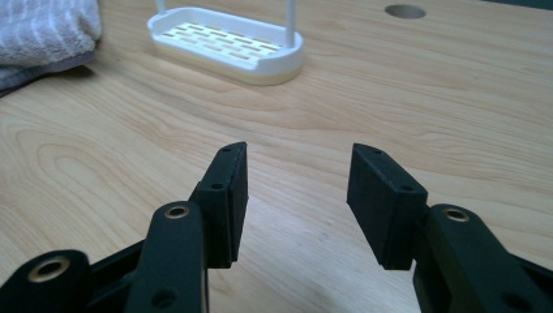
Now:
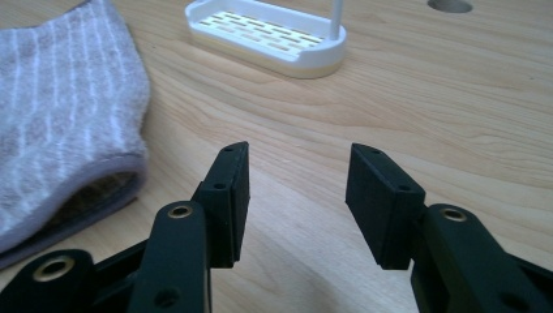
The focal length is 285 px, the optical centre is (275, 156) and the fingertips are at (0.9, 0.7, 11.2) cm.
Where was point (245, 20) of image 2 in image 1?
[208, 30]
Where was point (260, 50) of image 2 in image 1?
[220, 59]
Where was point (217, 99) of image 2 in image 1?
[178, 109]
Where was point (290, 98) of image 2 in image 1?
[249, 105]
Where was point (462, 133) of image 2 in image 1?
[410, 132]
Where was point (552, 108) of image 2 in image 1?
[491, 105]
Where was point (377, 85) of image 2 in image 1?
[333, 89]
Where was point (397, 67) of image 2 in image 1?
[353, 71]
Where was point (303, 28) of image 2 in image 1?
[264, 37]
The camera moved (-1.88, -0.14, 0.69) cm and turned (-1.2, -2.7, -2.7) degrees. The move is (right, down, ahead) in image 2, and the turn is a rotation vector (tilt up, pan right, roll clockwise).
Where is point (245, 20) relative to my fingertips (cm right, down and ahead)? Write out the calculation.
Same point in image 1: (208, 30)
Lens distortion: small
With the camera's turn undone = (208, 30) rotated by (1.2, 2.7, 2.7) degrees = (228, 21)
Disparity in x = 228 − 245 = -17 px
Pixels from centre = 228 − 275 = -47 px
Depth = (focal length × move right − pixels from centre × move ahead) ÷ disparity = (285 × (-1.88) − (-47) × 0.69) ÷ (-17) = (-535.8 − (-32.43)) ÷ (-17) = -503.37 ÷ (-17) = 29.6 cm
Right of the camera ≈ -3.2 cm
Down from the camera ≈ -14.3 cm
Offset = (right, down, depth) − fingertips = (-3.2, -14.3, 29.6) − (0.9, 0.7, 11.2) = (-4.1, -15.0, 18.4) cm
If I closed now, would that point be between the fingertips? no
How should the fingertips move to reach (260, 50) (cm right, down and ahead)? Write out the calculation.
Same point in image 1: (220, 59)
Lens distortion: small
With the camera's turn undone = (220, 59) rotated by (1.2, 2.7, 2.7) degrees = (238, 51)
Disparity in x = 238 − 260 = -22 px
Pixels from centre = 238 − 275 = -37 px
Depth = (focal length × move right − pixels from centre × move ahead) ÷ disparity = (285 × (-1.88) − (-37) × 0.69) ÷ (-22) = (-535.8 − (-25.53)) ÷ (-22) = -510.27 ÷ (-22) = 23.2 cm
Right of the camera = (x − centre x) × depth ÷ focal length = (260 − 275) × 23.2 ÷ 285 = -1.2 cm
Down from the camera = (y − centre y) × depth ÷ focal length = (50 − 156) × 23.2 ÷ 285 = -8.6 cm
Offset = (right, down, depth) − fingertips = (-1.2, -8.6, 23.2) − (0.9, 0.7, 11.2) = (-2.1, -9.3, 12.0) cm
If I closed now, would that point be between the fingertips? no
